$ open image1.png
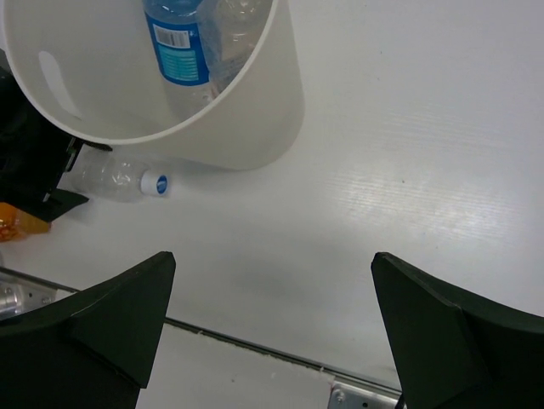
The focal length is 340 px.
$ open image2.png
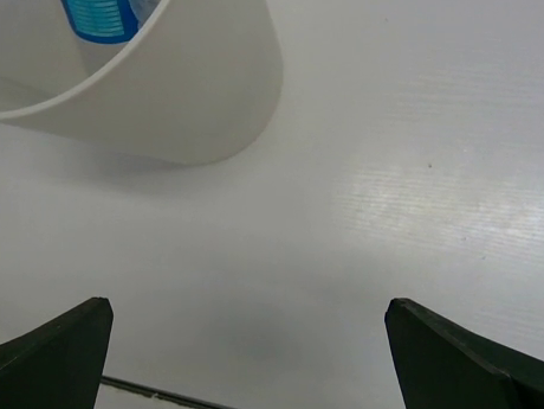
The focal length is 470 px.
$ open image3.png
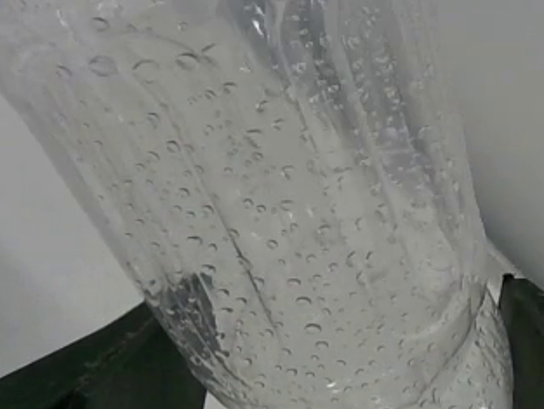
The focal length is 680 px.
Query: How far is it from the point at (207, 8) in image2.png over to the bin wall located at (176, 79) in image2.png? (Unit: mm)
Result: 35 mm.
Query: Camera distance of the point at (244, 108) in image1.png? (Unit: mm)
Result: 221 mm.
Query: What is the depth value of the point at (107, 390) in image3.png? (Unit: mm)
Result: 96 mm.
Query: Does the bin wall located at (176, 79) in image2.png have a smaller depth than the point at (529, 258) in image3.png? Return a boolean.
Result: True
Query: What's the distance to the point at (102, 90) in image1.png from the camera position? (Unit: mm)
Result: 291 mm.
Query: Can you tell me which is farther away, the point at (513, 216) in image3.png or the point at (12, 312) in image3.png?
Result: The point at (513, 216) in image3.png.
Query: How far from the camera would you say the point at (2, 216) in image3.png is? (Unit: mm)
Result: 471 mm.
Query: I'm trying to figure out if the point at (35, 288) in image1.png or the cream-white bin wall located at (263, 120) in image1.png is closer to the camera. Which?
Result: The cream-white bin wall located at (263, 120) in image1.png.
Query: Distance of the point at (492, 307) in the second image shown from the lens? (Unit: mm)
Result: 375 mm.
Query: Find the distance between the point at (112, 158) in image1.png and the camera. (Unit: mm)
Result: 474 mm.
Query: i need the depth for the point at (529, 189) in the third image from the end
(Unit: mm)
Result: 373 mm.
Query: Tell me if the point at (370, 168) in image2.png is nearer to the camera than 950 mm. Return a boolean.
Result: True
